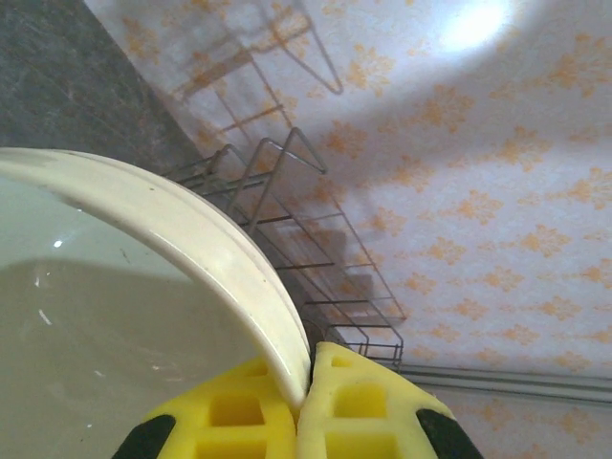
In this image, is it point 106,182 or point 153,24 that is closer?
point 106,182

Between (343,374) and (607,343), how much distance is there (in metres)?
0.683

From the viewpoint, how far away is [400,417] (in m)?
0.062

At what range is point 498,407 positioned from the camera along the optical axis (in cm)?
69.1

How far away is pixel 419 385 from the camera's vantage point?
789mm

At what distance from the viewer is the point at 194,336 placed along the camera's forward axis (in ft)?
0.398

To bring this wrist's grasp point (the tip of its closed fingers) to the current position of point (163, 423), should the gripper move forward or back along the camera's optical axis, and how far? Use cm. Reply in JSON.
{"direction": "back", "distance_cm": 3.3}

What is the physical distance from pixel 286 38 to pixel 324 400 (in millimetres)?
414

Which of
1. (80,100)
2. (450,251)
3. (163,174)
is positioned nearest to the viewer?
(80,100)

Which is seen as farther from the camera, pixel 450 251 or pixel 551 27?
pixel 450 251

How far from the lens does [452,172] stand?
453mm

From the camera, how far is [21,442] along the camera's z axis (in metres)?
0.113

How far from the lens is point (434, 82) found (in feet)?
1.268

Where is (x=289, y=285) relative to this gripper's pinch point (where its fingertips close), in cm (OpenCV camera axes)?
(-2.4, 6.7, 60.2)

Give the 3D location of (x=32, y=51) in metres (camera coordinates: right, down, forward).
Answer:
(-0.285, -0.191, 0.396)

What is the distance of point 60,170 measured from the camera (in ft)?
0.214

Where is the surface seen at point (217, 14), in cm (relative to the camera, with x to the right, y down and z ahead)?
(-9.2, -23.7, 41.1)

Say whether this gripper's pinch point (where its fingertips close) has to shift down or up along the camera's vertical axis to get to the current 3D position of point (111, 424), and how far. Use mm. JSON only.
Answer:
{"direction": "down", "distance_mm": 30}

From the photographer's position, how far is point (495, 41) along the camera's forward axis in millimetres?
342

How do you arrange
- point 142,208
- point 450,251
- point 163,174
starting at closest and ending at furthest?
1. point 142,208
2. point 163,174
3. point 450,251

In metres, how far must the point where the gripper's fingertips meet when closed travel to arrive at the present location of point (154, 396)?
0.065

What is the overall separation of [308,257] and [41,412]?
56.0 cm

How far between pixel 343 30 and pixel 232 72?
0.149 meters

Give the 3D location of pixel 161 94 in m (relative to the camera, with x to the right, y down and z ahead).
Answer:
(-0.193, -0.187, 0.514)

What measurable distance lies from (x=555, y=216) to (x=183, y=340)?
0.474m

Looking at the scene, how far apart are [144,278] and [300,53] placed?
36.4cm

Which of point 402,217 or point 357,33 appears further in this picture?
point 402,217
